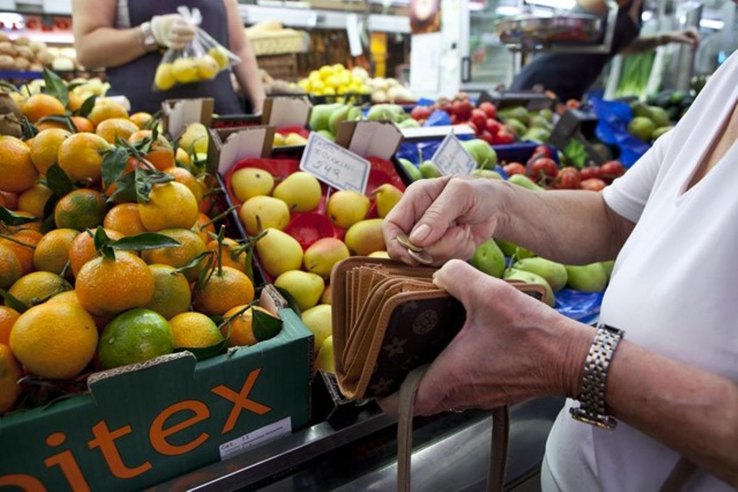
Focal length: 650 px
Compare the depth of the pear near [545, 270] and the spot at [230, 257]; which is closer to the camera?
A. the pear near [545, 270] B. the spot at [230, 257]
B
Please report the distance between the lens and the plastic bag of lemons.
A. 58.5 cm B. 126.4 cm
B
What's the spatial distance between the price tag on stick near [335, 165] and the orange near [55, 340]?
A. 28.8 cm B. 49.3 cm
B
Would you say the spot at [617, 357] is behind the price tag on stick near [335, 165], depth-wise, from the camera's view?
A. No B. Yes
A
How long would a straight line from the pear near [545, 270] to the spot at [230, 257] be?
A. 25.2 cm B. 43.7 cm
B
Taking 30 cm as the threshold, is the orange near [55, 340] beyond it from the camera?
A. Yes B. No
A
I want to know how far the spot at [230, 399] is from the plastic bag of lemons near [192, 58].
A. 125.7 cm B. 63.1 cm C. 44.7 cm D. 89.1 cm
D
